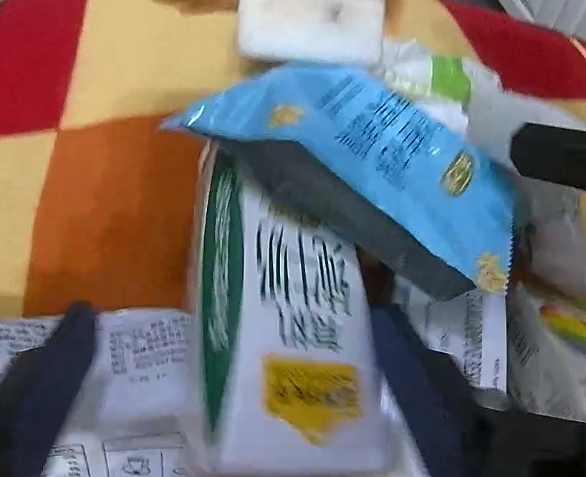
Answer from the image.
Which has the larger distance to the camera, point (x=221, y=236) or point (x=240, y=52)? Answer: point (x=240, y=52)
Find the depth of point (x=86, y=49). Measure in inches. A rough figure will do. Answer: 9 inches
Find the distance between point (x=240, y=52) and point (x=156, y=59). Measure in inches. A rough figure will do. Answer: 4 inches
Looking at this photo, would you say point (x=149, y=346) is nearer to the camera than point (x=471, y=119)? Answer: yes
